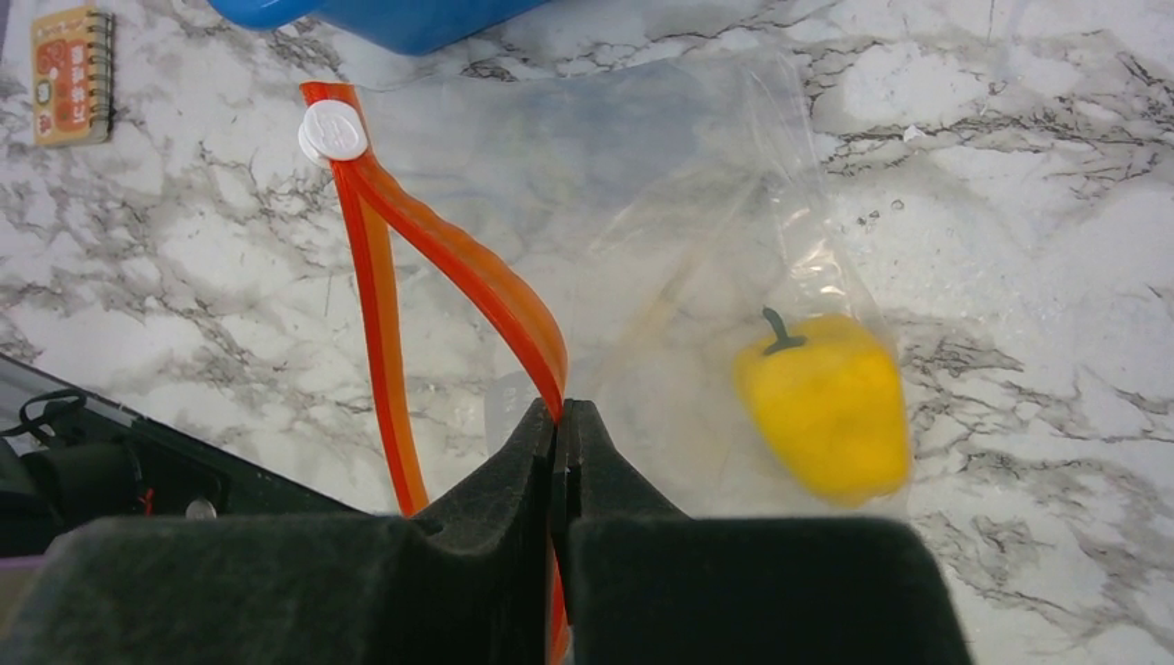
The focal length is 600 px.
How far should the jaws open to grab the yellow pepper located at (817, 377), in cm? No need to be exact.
About 7 cm.
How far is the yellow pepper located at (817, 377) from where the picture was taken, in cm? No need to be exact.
About 29 cm.
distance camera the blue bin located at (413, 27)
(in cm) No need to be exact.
About 34 cm.
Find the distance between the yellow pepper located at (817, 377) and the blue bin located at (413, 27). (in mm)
About 295 mm.
